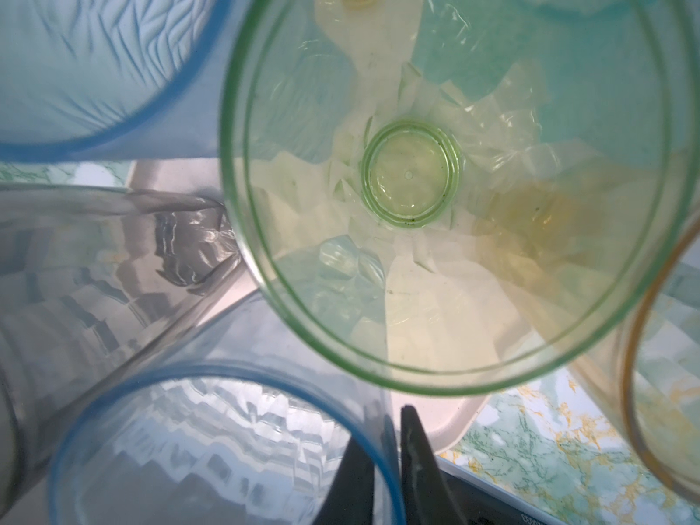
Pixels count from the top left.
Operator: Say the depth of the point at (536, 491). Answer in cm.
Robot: 23.6 cm
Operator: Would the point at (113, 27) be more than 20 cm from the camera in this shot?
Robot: no
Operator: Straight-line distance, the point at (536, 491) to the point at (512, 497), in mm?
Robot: 20 mm
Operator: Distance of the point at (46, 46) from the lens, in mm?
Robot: 90 mm
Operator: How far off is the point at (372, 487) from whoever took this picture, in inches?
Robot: 2.7 in
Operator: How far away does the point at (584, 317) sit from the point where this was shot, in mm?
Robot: 55 mm
